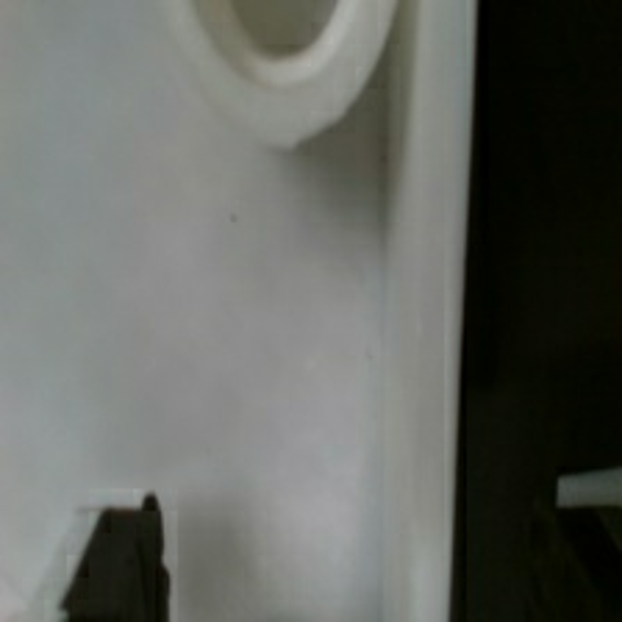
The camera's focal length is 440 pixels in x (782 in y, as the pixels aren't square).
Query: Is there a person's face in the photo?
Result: No.
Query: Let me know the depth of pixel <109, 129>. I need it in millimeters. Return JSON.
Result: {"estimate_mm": 83}
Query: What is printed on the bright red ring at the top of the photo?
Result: The ring is white, with no visible print.
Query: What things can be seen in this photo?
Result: A pale flat surface with a raised edge, a white ring-shaped part, a dark object at the lower left, a dark area on the right and a small pale piece at the right edge.
